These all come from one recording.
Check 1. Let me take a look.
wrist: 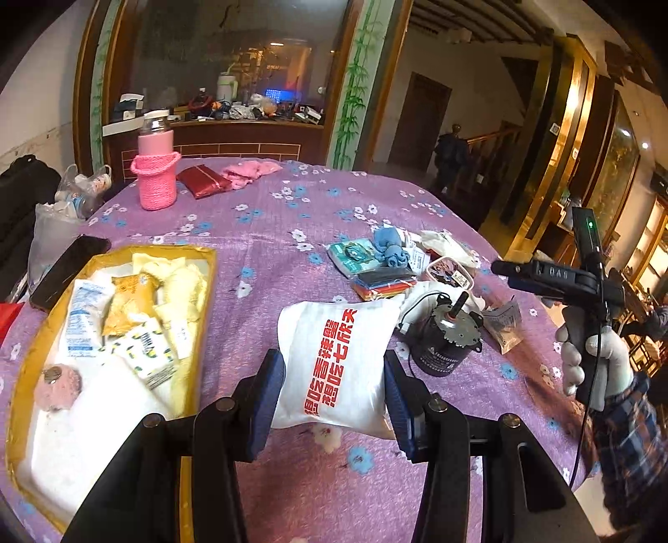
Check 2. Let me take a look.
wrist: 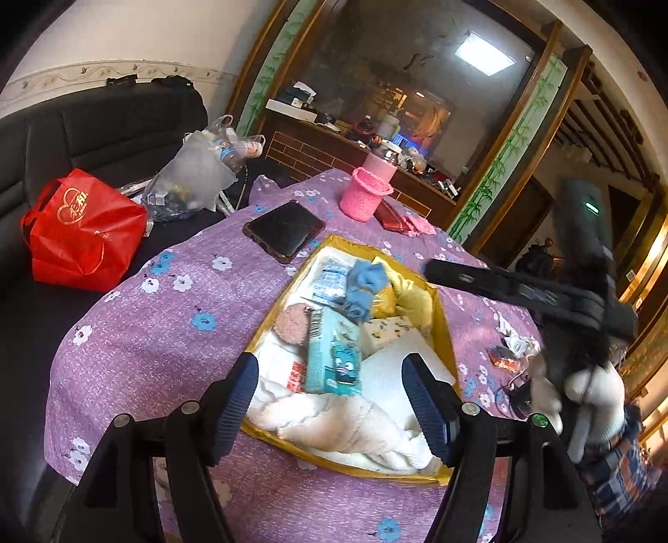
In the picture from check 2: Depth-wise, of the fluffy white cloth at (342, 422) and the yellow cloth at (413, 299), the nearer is the fluffy white cloth.
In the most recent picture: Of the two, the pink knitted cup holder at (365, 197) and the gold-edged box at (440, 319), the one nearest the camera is the gold-edged box.
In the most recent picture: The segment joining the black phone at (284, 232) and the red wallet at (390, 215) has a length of 14.1 inches.
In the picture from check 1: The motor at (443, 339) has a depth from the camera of 8.5 inches.
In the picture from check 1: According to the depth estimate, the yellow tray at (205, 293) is 8.4 inches from the camera.
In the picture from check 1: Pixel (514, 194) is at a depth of 66.0 inches.
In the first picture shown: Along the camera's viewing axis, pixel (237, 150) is 41.1 inches out.
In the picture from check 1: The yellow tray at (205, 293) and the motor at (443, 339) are 8.7 inches apart.
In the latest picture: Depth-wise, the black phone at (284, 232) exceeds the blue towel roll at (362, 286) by 3.0 inches.
